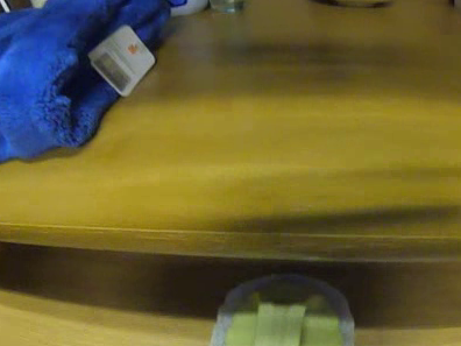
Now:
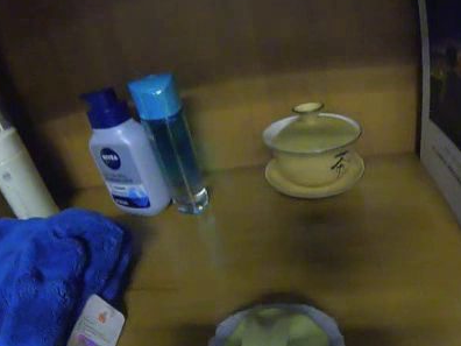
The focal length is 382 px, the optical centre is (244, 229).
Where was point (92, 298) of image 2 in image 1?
[125, 28]
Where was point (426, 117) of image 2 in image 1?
out of view
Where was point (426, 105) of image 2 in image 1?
out of view
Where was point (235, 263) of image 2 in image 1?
[278, 38]
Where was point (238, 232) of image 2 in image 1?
[278, 26]
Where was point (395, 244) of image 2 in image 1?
[441, 39]
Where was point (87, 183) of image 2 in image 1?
hidden
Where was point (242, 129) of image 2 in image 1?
out of view
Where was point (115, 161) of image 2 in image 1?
out of view
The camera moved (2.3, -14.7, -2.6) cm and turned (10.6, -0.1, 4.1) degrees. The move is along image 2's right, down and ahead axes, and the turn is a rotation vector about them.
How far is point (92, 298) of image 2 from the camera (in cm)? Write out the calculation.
Same point in image 1: (125, 28)
Lens distortion: too large to triangulate
Depth by eye ≈ 24.3 cm
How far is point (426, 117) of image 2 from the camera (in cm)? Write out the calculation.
Same point in image 1: out of view, so can't triangulate
Depth by eye ≈ 34.2 cm
